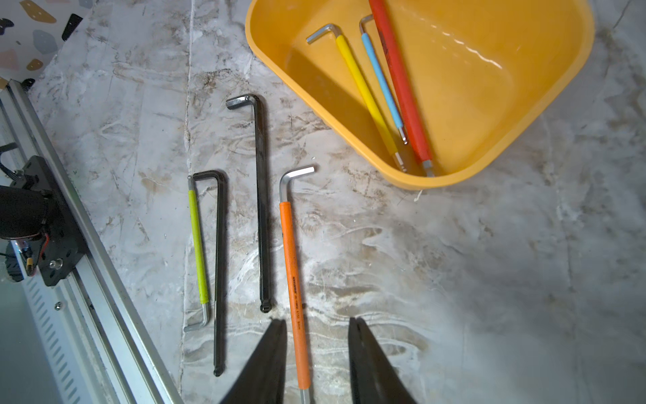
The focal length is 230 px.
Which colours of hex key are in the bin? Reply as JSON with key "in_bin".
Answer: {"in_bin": ["yellow", "blue", "red"]}
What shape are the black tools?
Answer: They are long, thin and L-shaped, with a short bent end.
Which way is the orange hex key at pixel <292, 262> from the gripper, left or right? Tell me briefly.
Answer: Easy: left.
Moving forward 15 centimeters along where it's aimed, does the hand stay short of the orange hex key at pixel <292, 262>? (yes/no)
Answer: no
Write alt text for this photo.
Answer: Colourful and black hex keys lie on a marbled surface and in a yellow-orange bin, with dark gripper fingers at the bottom edge.
